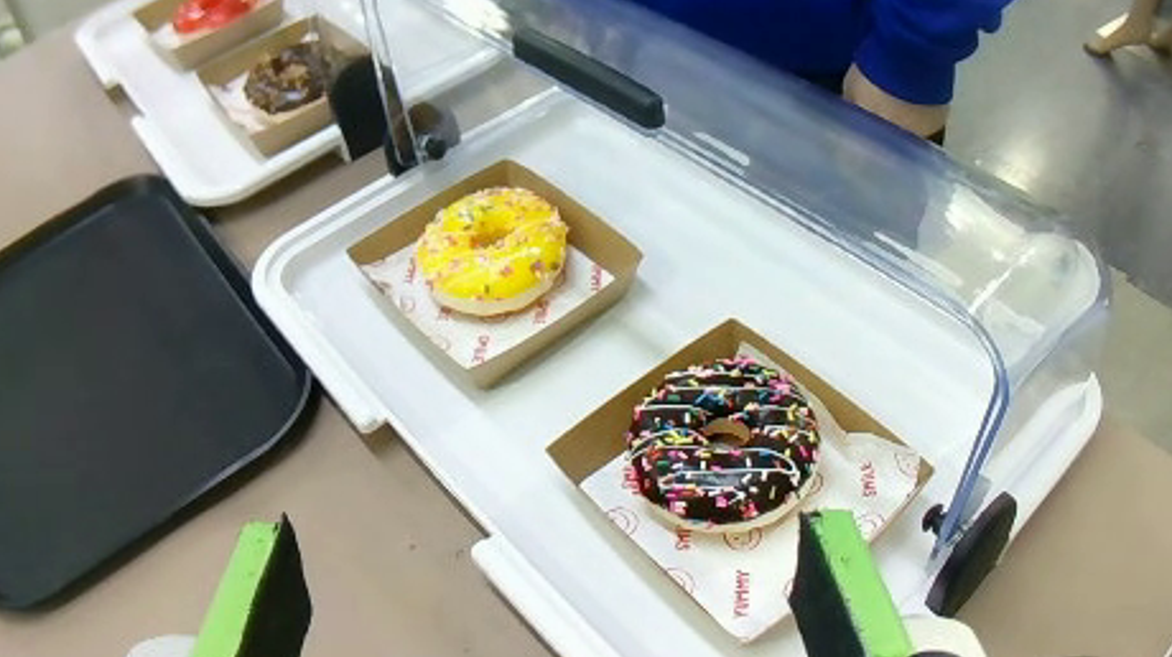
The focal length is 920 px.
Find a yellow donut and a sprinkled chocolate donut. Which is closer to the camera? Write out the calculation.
Yellow donut: pixel (490, 253), depth ~ 54.3 cm
Sprinkled chocolate donut: pixel (740, 474), depth ~ 41.5 cm
Depths: 41.5 < 54.3
Closer: sprinkled chocolate donut
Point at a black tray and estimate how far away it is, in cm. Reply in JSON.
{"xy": [105, 373], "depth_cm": 55.1}
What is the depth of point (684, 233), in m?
0.595
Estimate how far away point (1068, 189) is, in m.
1.824
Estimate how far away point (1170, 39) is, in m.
2.100
